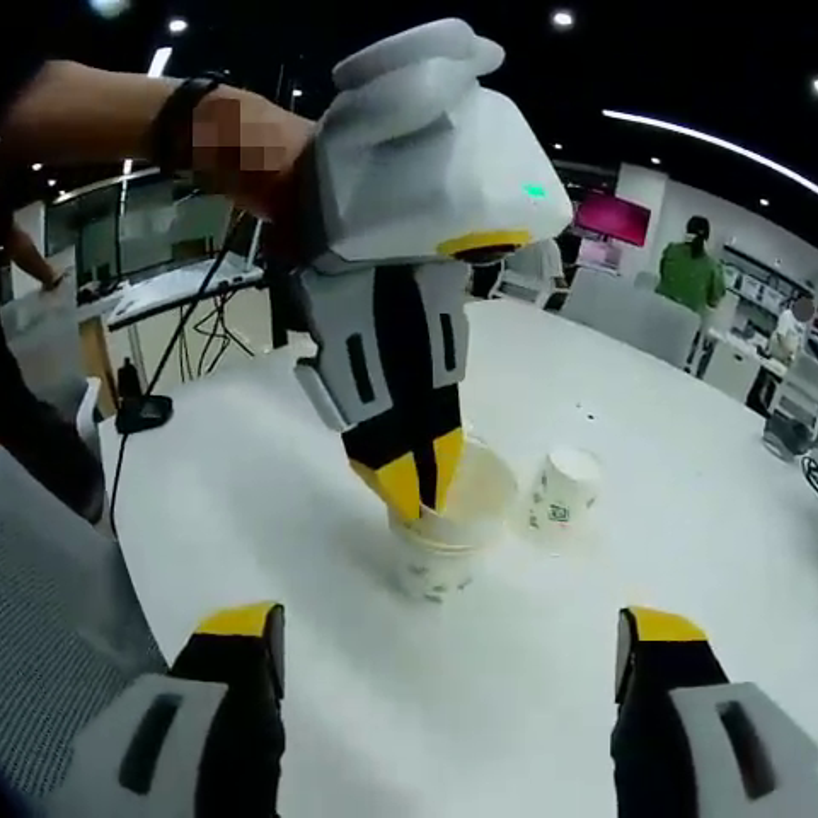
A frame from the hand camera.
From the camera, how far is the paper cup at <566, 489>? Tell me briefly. 28 cm.
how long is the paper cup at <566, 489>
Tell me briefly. It comes to about 8 cm.
